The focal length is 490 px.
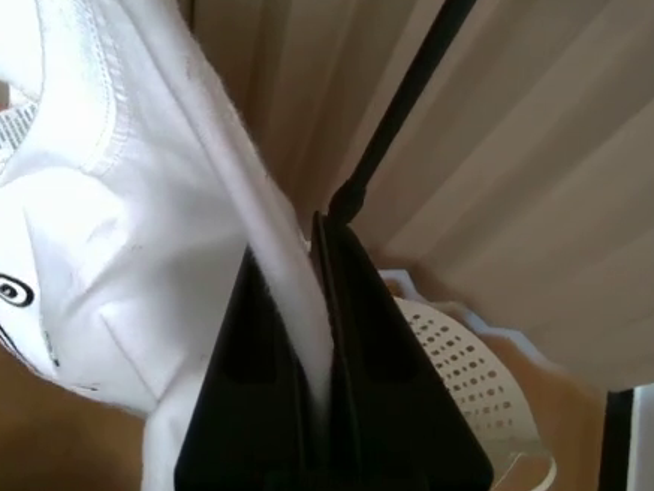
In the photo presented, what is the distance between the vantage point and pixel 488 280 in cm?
137.7

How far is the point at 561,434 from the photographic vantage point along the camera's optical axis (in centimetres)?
147.9

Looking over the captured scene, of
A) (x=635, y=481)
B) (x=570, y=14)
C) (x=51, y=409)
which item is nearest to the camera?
(x=570, y=14)

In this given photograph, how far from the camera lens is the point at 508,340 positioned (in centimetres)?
157.3

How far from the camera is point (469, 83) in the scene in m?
0.918

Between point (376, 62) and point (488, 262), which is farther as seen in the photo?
point (488, 262)

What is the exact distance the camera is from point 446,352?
1.184 m

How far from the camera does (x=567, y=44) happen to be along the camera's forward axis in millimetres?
790

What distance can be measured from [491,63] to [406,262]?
2.281 feet

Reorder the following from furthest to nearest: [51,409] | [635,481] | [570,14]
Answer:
[635,481] → [51,409] → [570,14]

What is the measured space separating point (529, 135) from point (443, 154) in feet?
0.593

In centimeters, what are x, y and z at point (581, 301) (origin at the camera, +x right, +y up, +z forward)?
(64.7, -14.6, 131.8)

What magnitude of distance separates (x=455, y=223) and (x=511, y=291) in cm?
29.3

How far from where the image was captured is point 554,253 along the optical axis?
3.954 ft

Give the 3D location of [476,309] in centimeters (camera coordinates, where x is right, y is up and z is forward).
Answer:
(44.7, -19.5, 152.5)

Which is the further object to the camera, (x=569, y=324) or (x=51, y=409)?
(x=569, y=324)

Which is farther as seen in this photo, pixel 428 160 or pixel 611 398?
pixel 611 398

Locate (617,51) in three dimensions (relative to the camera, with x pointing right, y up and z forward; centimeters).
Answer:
(42.6, 28.7, 77.0)

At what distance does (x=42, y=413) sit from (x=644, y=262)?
4.633 ft

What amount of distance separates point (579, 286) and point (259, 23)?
3.245 ft

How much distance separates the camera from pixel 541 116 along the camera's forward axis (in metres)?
0.904

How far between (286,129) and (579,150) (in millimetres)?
638

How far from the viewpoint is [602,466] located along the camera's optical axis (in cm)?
146.9
